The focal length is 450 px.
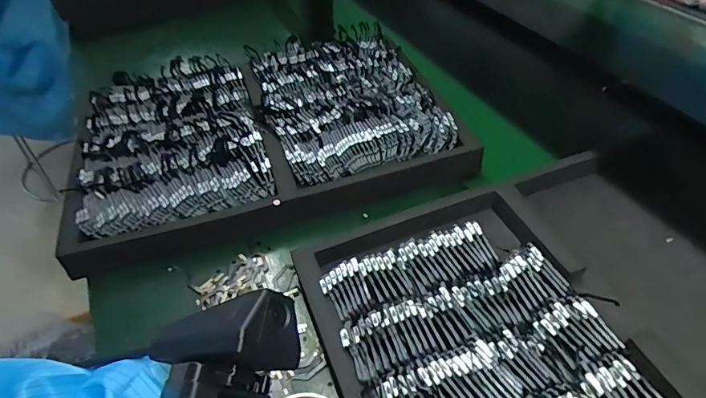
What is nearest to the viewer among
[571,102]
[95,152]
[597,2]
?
[95,152]

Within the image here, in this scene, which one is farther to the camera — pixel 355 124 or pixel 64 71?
pixel 64 71

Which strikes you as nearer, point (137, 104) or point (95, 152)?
point (95, 152)

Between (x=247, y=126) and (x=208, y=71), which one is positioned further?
(x=208, y=71)

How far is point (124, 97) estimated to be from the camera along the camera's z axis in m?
0.569

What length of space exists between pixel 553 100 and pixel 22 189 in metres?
1.778

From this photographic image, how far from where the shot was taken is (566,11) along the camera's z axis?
1.080 metres

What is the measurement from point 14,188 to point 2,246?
30.5 cm

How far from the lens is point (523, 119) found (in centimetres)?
131.2

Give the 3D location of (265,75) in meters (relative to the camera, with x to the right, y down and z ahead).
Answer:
(-0.116, -0.164, 0.596)

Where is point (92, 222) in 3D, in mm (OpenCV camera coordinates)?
(-248, 23, 429)

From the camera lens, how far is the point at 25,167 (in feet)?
5.153

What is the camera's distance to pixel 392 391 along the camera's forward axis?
305 millimetres

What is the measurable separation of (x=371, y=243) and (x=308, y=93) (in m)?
0.245

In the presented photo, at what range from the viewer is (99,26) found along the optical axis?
2.549 ft

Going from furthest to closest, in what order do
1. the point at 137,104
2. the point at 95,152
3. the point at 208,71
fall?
1. the point at 208,71
2. the point at 137,104
3. the point at 95,152

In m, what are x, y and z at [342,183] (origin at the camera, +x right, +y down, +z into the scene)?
(-0.010, -0.016, 0.462)

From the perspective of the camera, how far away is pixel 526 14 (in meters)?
1.176

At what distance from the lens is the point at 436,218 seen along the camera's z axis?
0.433 meters

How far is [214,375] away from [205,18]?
74.7 cm

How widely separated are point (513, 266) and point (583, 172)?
179 millimetres

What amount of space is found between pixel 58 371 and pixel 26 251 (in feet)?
4.549

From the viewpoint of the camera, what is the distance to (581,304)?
33.9 centimetres
